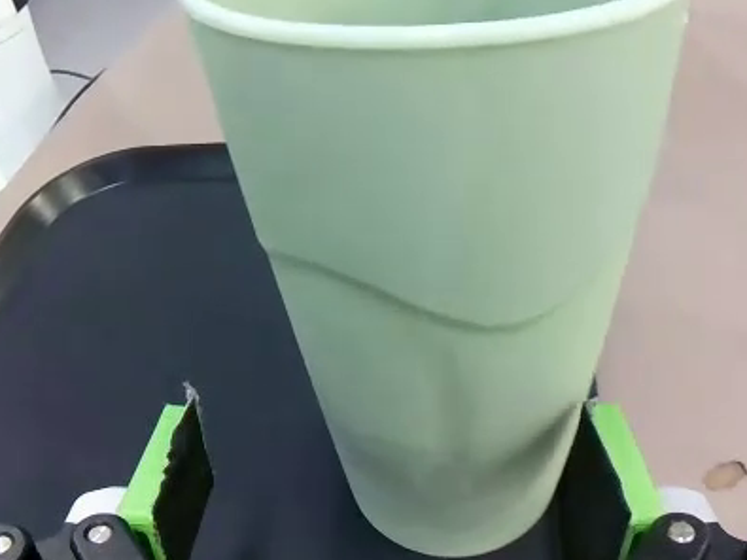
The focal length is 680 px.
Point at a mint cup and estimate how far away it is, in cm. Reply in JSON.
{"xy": [441, 67], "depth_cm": 7.8}
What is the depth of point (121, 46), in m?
2.838
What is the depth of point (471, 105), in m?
0.080
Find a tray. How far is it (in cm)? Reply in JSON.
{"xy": [127, 288], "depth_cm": 28.3}
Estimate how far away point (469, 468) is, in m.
0.142
